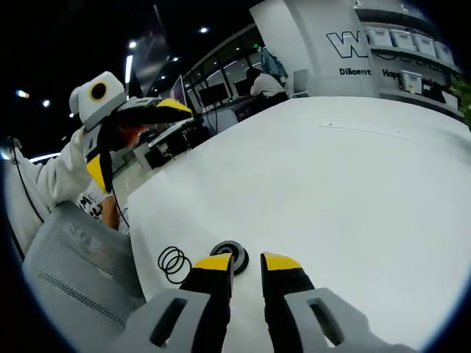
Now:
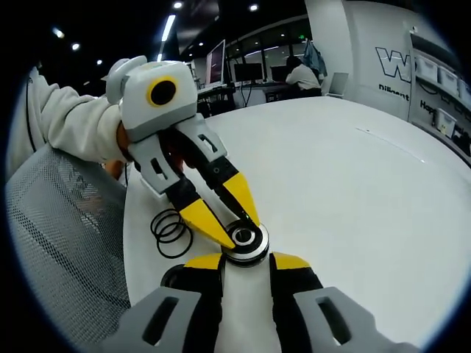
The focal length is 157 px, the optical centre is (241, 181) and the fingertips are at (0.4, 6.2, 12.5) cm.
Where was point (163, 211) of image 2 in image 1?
[165, 249]
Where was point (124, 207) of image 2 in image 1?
[132, 251]
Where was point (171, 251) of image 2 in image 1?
[177, 279]
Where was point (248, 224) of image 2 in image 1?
[230, 244]
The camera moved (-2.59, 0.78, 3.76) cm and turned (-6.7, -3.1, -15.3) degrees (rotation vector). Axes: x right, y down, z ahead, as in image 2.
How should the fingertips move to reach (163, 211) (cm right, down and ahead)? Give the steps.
In image 1: (165, 249)
Lens distortion: too large to triangulate
Depth: about 18.7 cm
Right of the camera: about -10.3 cm
Down from the camera: about 4.0 cm
From the fingertips = (right, down, depth) - fingertips = (-10.3, 4.0, 18.7) - (0.4, 6.2, 12.5) = (-10.7, -2.2, 6.2) cm
Between the fingers? no
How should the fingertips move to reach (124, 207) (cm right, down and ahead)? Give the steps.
In image 1: (132, 251)
Lens distortion: too large to triangulate
Depth: about 20.8 cm
Right of the camera: about -19.7 cm
Down from the camera: about 4.4 cm
From the fingertips = (right, down, depth) - fingertips = (-19.7, 4.4, 20.8) - (0.4, 6.2, 12.5) = (-20.1, -1.8, 8.3) cm
Between the fingers? no
